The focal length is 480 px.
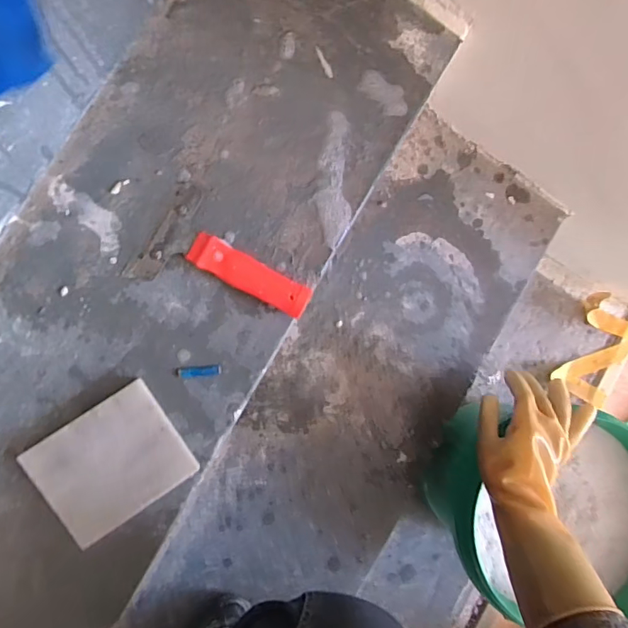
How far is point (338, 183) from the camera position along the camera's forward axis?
0.472 metres

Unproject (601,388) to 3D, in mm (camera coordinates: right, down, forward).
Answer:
(505, 131, 846)

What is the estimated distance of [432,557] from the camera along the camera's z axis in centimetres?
82.8

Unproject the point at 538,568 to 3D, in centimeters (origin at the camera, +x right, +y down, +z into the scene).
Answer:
(21.1, 24.0, 45.4)

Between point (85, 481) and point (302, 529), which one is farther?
point (302, 529)

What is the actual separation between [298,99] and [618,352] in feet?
2.361

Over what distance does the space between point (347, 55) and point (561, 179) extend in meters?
0.347

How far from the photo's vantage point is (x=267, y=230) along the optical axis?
0.463 metres

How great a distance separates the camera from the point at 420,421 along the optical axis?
2.161 feet

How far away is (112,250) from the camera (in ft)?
1.450

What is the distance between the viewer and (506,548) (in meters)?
0.487

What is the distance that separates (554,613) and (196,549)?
16.27 inches

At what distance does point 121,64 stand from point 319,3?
0.656 ft

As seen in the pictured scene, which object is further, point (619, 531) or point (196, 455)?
point (619, 531)

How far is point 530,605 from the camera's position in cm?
44.9

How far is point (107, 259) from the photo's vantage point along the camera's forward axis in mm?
441

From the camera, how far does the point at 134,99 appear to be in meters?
0.446

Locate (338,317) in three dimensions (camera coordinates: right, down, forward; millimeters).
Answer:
(33, 5, 646)

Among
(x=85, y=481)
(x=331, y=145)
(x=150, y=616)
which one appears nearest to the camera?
(x=85, y=481)

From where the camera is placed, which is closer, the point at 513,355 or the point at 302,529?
the point at 302,529

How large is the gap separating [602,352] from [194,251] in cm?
75.8

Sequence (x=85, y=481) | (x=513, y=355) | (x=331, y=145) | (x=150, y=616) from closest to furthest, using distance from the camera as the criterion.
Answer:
(x=85, y=481)
(x=331, y=145)
(x=150, y=616)
(x=513, y=355)

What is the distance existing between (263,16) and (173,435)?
407mm
